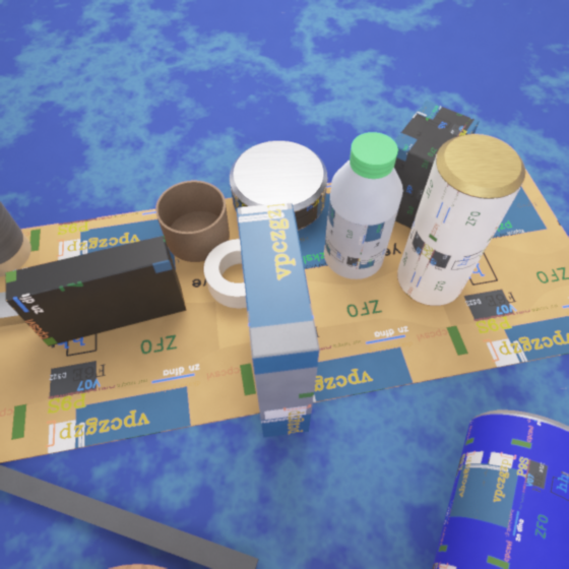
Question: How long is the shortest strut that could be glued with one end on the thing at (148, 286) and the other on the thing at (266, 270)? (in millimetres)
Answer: Around 52mm.

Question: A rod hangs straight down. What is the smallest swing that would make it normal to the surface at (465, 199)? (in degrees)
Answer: Around 89°.

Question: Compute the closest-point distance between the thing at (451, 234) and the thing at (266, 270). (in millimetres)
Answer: Around 93mm.

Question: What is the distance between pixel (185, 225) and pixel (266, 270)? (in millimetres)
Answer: Around 206mm.

